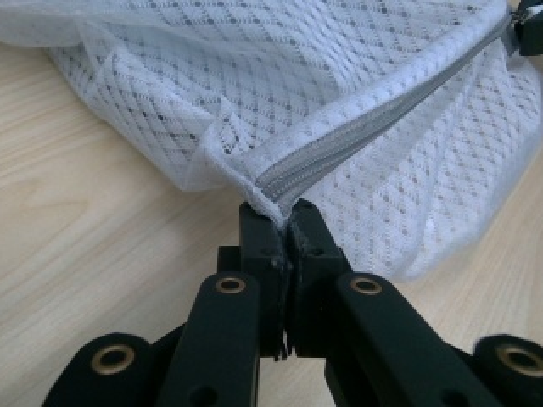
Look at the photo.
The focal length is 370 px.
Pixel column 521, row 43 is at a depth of 7.7 inches.
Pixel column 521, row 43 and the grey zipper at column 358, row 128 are 5.1 inches apart.
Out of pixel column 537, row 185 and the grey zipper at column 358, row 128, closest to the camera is the grey zipper at column 358, row 128.
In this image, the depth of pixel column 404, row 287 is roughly 6.3 inches.
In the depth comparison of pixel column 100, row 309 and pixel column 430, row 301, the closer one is pixel column 100, row 309.
